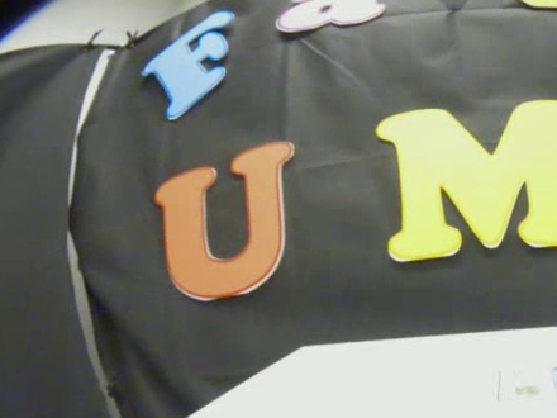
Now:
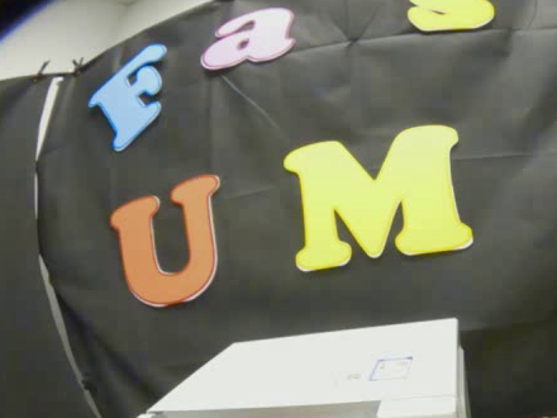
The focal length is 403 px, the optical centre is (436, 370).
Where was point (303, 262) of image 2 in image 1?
[397, 250]
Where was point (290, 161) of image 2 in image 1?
[385, 129]
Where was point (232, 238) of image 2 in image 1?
[304, 217]
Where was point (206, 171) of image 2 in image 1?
[278, 138]
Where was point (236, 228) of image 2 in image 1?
[310, 205]
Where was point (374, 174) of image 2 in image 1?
[490, 148]
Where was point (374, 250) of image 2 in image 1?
[491, 238]
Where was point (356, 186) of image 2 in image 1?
[468, 161]
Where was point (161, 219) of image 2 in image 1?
[216, 193]
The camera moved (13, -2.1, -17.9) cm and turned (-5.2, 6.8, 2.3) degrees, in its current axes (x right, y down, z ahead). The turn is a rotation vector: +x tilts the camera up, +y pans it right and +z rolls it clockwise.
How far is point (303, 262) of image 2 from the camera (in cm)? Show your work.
Same point in image 1: (397, 250)
Lens distortion: too large to triangulate
Estimated depth: about 77.0 cm
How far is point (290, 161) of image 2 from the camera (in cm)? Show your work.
Same point in image 1: (385, 129)
Lens distortion: too large to triangulate
Estimated depth: about 69.1 cm
